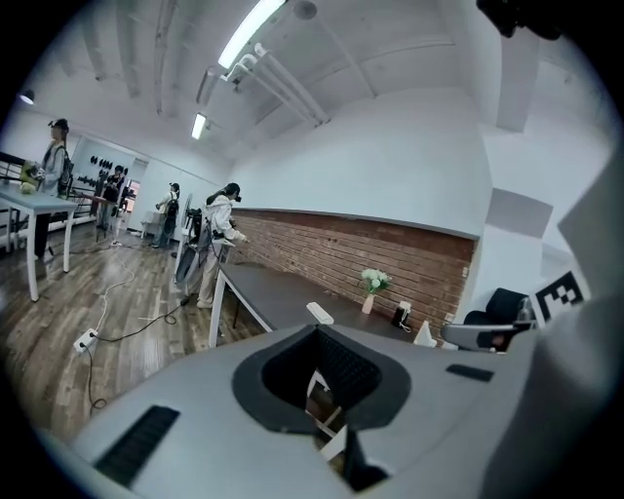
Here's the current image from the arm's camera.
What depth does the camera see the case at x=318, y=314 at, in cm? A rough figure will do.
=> 63 cm
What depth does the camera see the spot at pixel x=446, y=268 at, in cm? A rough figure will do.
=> 76 cm
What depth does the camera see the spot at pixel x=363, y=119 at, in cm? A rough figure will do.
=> 125 cm
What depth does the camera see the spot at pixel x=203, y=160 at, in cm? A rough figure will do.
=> 331 cm
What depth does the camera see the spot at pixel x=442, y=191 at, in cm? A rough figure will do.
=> 73 cm
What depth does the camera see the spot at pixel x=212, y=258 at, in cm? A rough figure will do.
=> 159 cm
